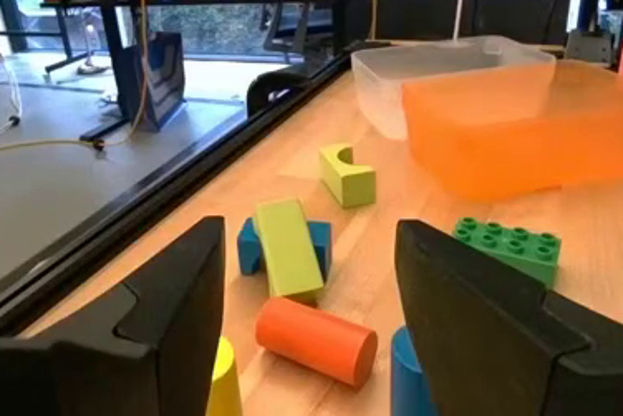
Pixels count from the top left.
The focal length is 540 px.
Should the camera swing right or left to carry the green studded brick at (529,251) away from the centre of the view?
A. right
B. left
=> B
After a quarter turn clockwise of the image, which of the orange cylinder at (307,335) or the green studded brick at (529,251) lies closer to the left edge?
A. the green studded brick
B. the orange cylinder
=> B
